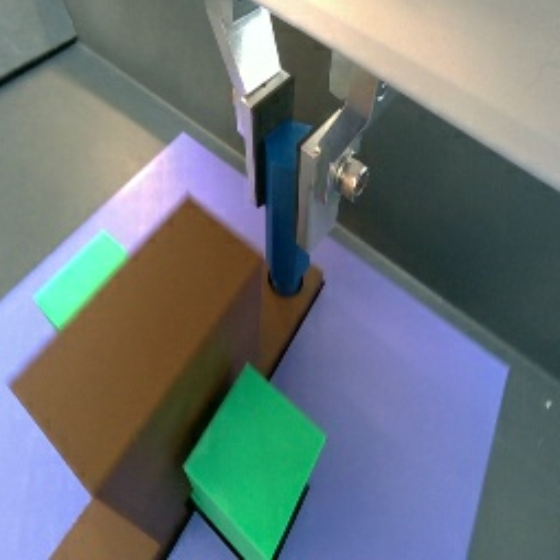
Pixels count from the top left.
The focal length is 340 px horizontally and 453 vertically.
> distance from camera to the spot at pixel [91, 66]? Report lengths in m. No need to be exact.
Somewhere near 0.36m.
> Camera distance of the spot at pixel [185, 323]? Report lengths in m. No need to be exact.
The camera is 0.09m from the spot at pixel [185, 323].
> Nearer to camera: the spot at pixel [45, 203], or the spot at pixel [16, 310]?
The closer one is the spot at pixel [16, 310].
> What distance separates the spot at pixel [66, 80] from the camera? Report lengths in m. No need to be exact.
It's roughly 0.34m from the lens.
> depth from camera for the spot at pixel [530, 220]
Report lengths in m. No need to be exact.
Depth: 0.21m.
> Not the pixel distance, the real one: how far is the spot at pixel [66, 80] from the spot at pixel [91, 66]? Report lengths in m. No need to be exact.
The distance is about 0.03m.
